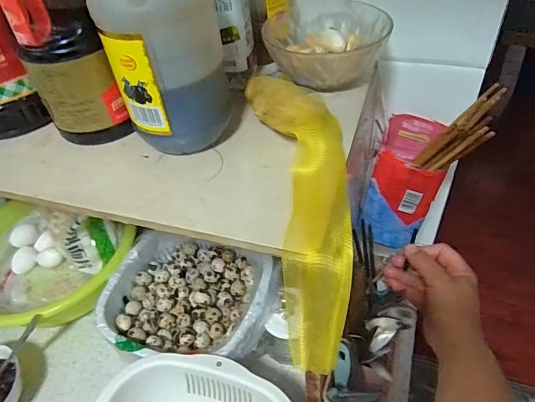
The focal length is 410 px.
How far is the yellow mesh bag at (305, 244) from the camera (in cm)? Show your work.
Opposite edges: (275, 78), (328, 375)
Physical size ≈ 22.1 cm
Apparent size = √((328 − 275)² + (375 − 78)²) = 302 px
Depth = focal length × physical size / apparent size = 410 × 22.1 / 302 = 30.0 cm
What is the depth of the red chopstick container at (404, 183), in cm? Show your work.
Opposite edges: (426, 118), (384, 246)
Physical size ≈ 16.8 cm
Apparent size = √((426 − 384)² + (246 − 118)²) = 135 px
Depth = focal length × physical size / apparent size = 410 × 16.8 / 135 = 51.0 cm
